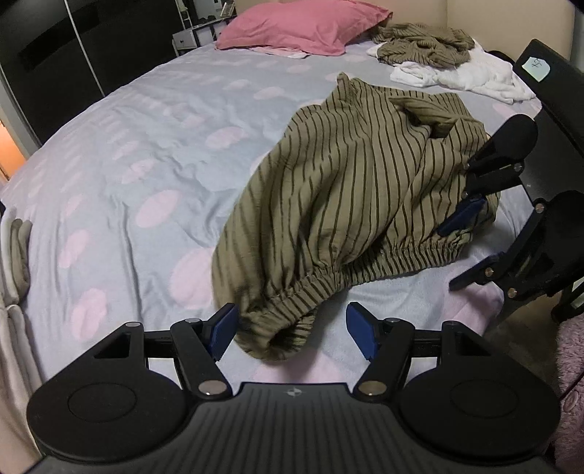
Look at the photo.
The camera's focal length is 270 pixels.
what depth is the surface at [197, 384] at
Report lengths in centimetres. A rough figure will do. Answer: 6 centimetres
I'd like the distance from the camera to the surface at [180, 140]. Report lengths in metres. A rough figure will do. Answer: 0.46 metres
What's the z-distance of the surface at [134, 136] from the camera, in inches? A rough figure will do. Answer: 21 inches
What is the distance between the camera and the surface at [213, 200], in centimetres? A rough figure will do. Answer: 34 centimetres
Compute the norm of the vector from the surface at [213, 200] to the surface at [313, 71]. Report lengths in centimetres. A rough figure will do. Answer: 49 centimetres
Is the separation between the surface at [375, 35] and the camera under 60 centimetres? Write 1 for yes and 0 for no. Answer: 0
